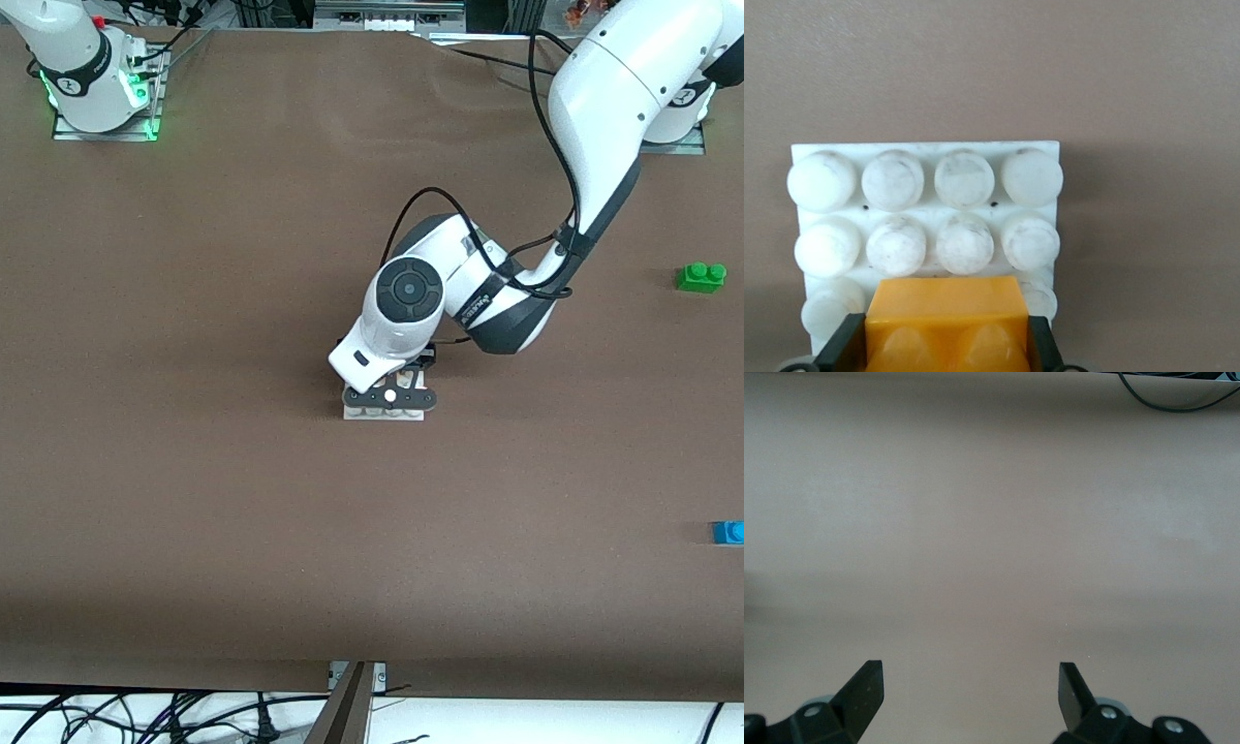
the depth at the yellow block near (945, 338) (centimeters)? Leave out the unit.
15.4

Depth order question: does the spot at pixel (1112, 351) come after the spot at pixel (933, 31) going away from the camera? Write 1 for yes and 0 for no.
1

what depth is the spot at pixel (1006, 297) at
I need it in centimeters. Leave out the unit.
17.0

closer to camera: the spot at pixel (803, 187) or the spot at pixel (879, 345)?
spot at pixel (879, 345)

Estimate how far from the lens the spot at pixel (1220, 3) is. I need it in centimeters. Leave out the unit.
19.8

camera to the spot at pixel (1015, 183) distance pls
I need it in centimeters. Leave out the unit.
17.7

